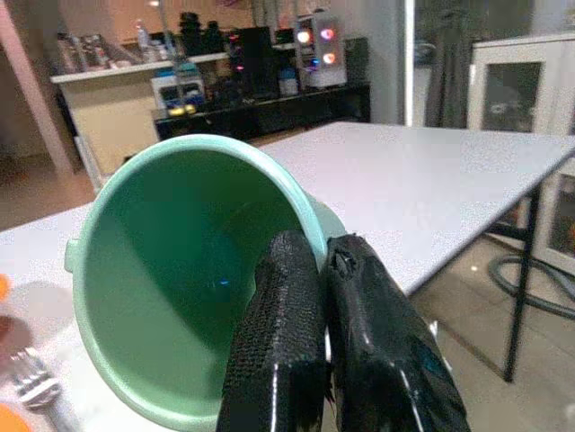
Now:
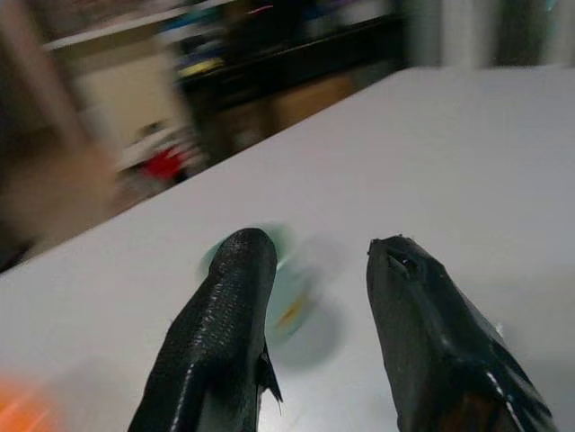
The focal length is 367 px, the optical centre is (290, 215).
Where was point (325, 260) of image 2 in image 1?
hidden
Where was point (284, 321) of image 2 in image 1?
hidden
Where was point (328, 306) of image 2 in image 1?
hidden
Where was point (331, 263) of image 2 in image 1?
hidden
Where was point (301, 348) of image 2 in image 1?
hidden
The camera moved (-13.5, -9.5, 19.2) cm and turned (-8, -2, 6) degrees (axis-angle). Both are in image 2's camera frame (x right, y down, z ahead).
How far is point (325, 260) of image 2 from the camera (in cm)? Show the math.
In image 1: hidden, so can't triangulate
Estimated depth ≈ 38.6 cm
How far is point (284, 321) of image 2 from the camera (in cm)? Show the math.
In image 1: hidden, so can't triangulate
Estimated depth ≈ 33.5 cm
